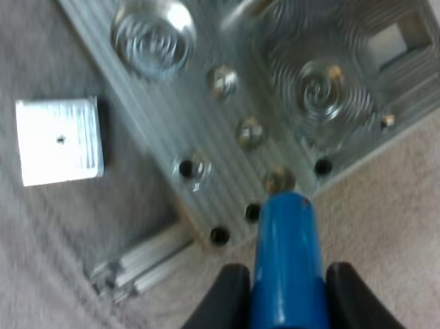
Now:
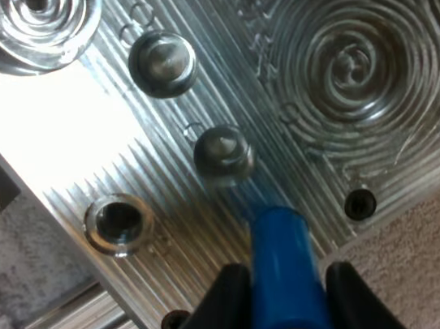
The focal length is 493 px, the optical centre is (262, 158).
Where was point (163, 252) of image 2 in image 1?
[214, 190]
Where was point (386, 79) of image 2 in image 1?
[335, 98]
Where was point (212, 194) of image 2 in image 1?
[243, 156]
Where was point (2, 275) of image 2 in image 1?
[80, 231]
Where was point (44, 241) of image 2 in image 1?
[112, 207]
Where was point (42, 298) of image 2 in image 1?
[106, 249]
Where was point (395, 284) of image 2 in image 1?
[339, 248]
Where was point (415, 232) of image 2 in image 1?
[350, 212]
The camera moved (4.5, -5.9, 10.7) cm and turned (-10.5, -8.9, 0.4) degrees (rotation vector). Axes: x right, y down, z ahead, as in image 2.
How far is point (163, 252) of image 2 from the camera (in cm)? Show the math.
In image 1: (214, 190)
Lens distortion: small
Without the rotation = (214, 190) rotated by (10.5, 8.9, -0.4) degrees = (291, 99)
Parallax in y = 99 - 252 = -153 px
Pixels from centre = 99 - 158 = -59 px
Depth = (focal length * move down - pixels from centre * move ahead) / parallax = (493 * (-5.9) - (-59) * 10.7) / (-153) = (-2908.7 - (-631.3)) / (-153) = -2277.4 / (-153) = 14.9 cm
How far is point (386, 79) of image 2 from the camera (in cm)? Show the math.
In image 1: (335, 98)
Lens distortion: small
Without the rotation = (335, 98) rotated by (10.5, 8.9, -0.4) degrees = (420, -2)
Parallax in y = -2 - 79 = -81 px
Pixels from centre = -2 - 158 = -160 px
Depth = (focal length * move down - pixels from centre * move ahead) / parallax = (493 * (-5.9) - (-160) * 10.7) / (-81) = (-2908.7 - (-1712)) / (-81) = -1196.7 / (-81) = 14.8 cm
